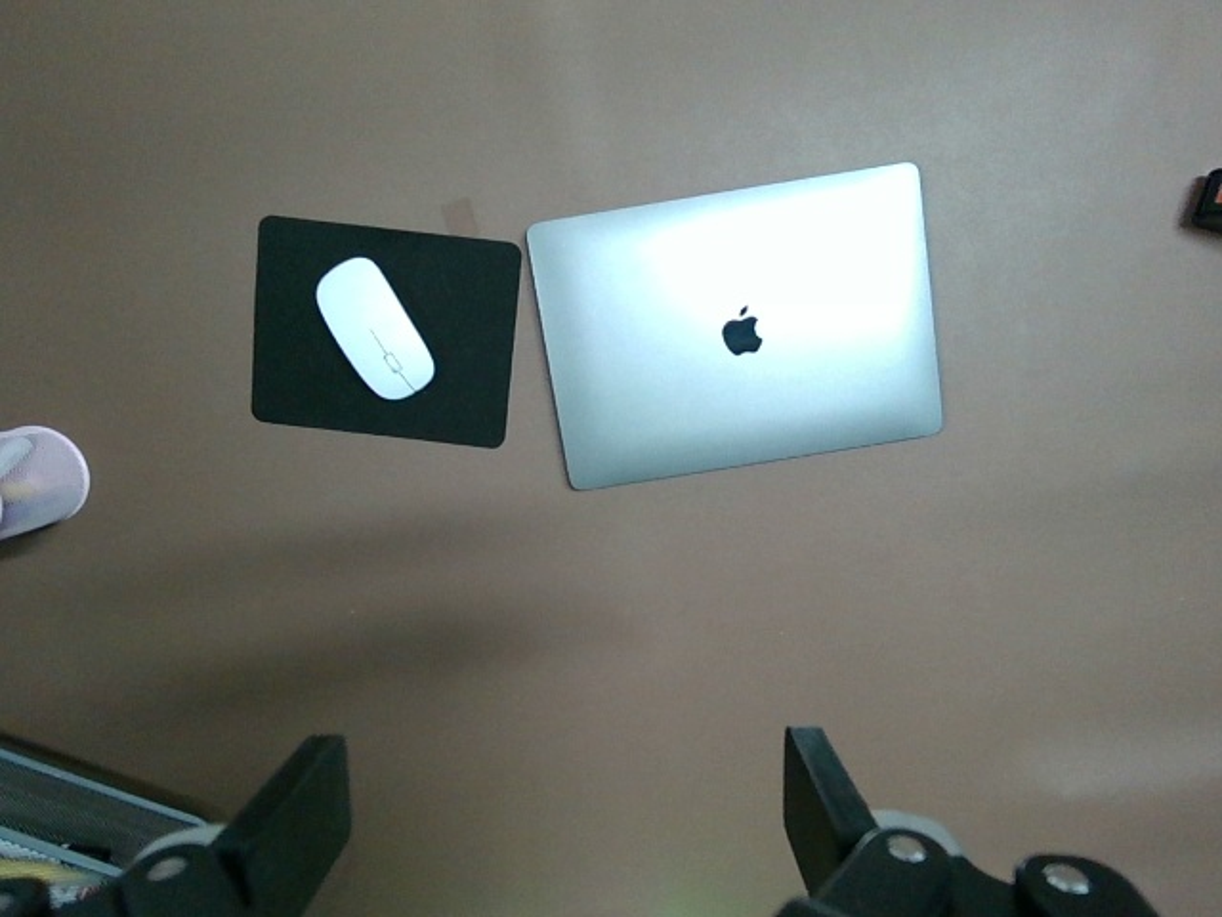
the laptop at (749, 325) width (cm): 20.9
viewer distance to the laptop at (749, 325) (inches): 22.7
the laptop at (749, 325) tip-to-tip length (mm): 302
